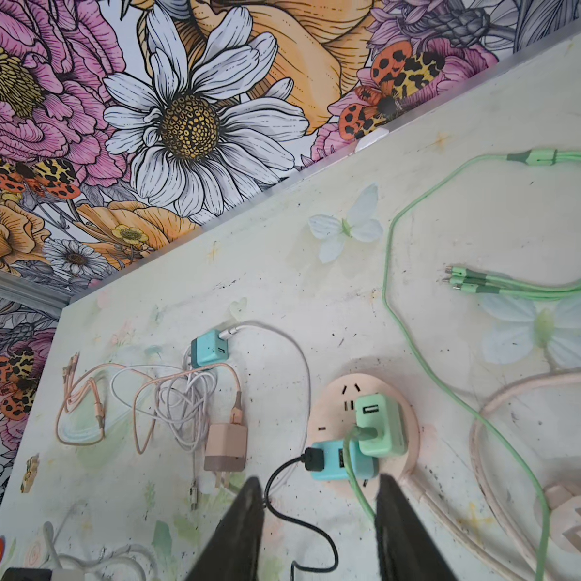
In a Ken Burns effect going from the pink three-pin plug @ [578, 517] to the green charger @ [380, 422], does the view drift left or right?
left
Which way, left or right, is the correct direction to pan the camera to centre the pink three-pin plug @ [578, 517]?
right
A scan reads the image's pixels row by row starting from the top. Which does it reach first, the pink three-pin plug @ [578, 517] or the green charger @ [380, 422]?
the green charger
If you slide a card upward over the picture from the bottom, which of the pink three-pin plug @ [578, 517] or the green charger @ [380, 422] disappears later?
the green charger
